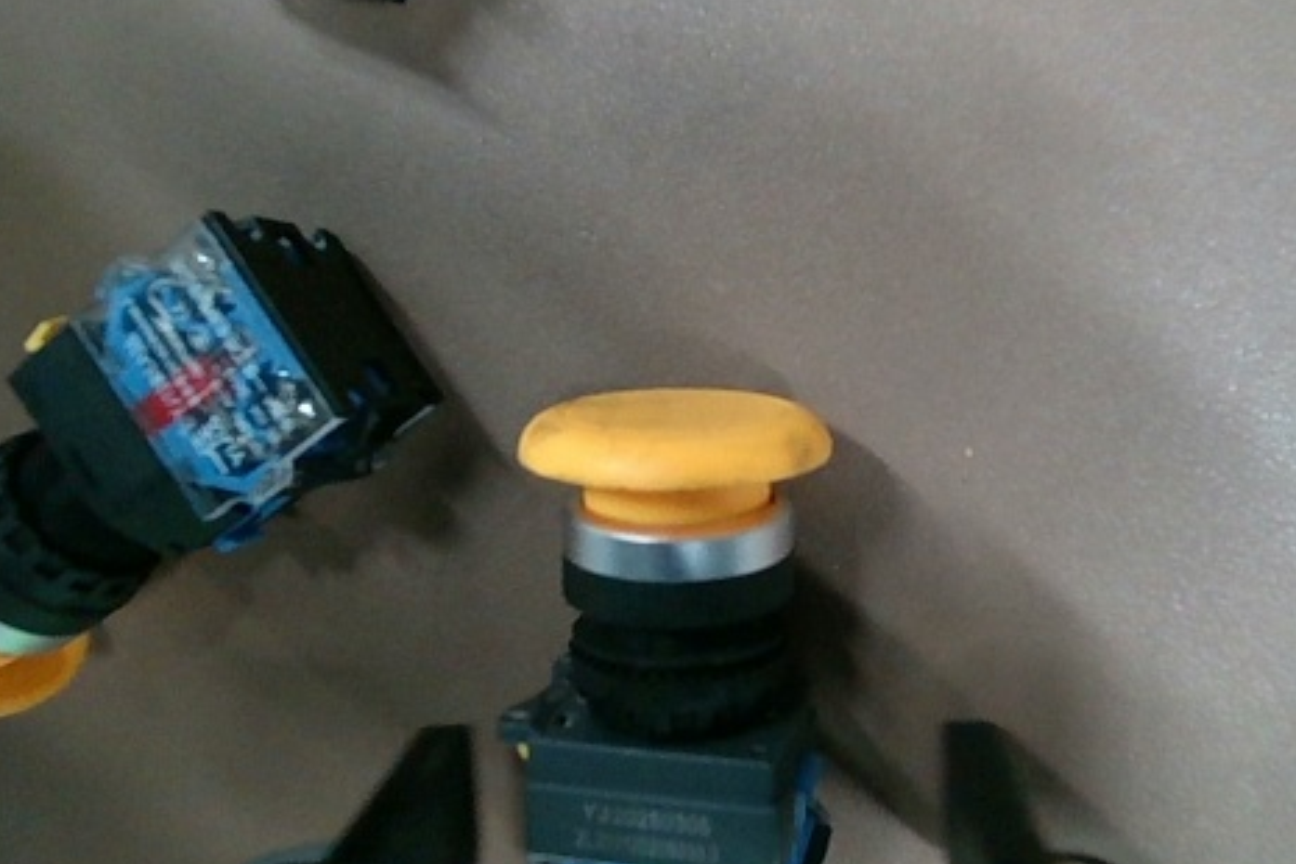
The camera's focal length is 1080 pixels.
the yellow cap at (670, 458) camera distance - 12 cm
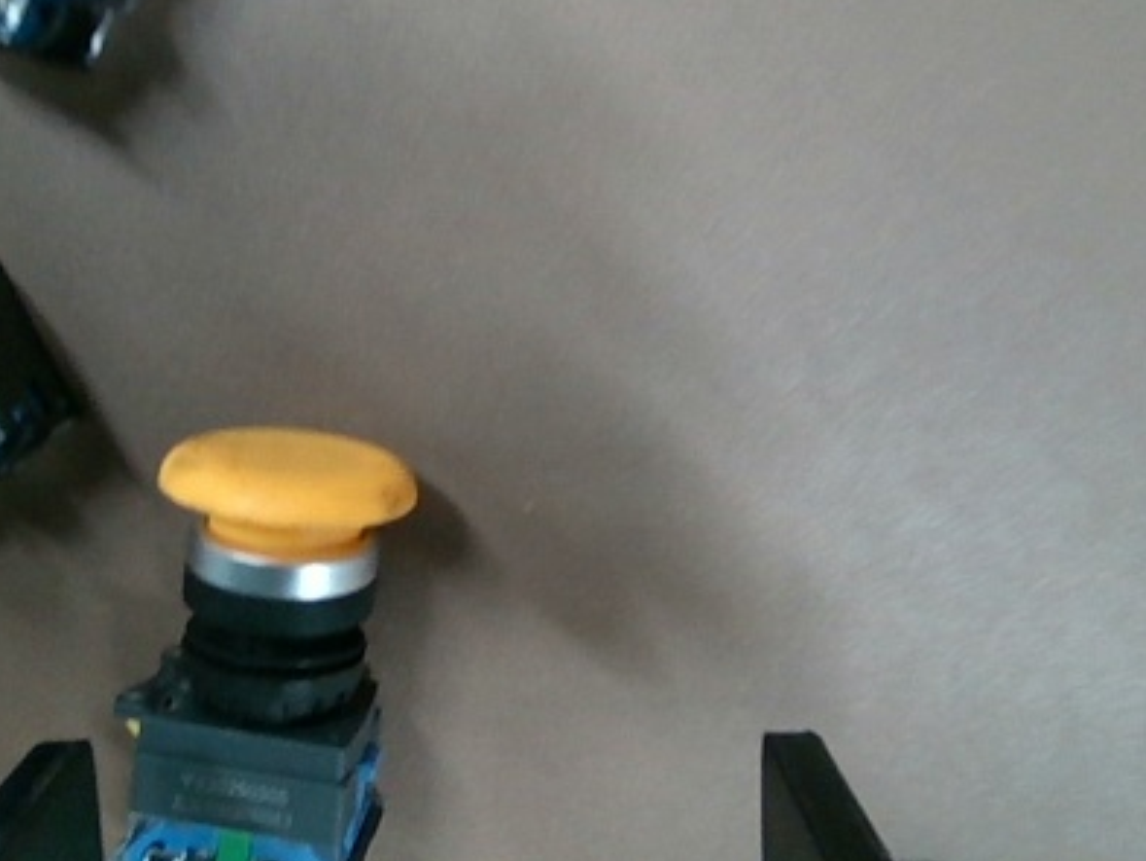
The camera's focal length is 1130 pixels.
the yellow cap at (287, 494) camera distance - 16 cm
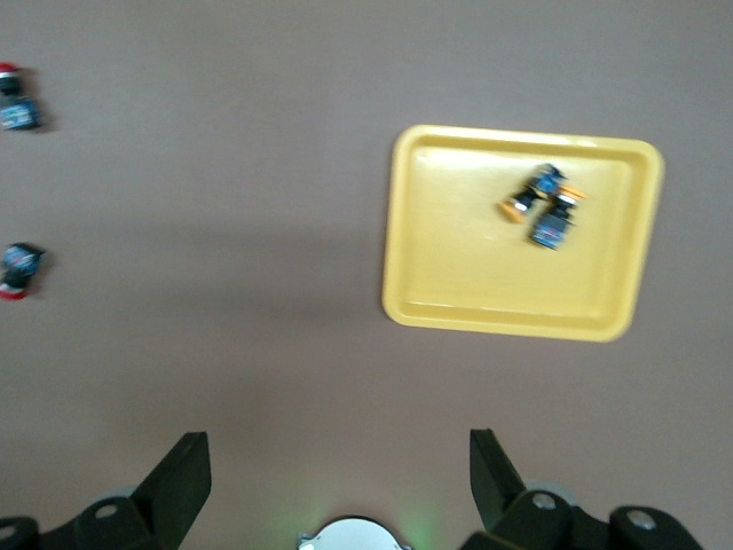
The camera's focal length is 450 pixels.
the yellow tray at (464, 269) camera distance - 62 cm
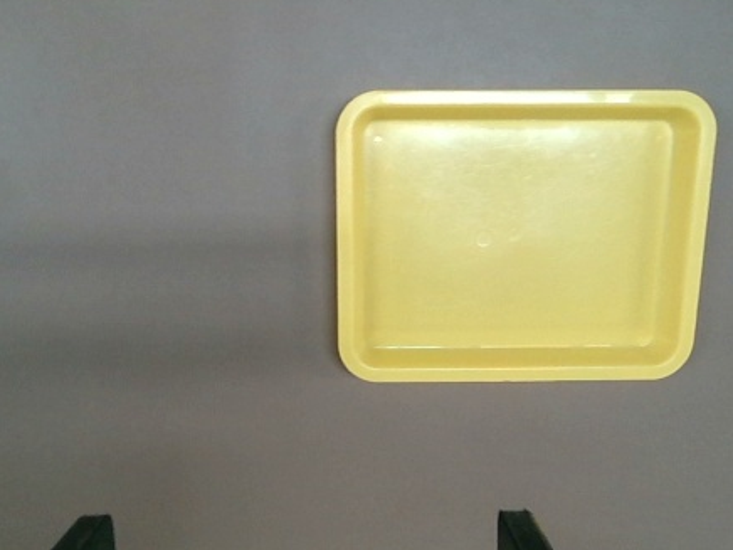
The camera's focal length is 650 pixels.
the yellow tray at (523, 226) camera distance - 61 cm
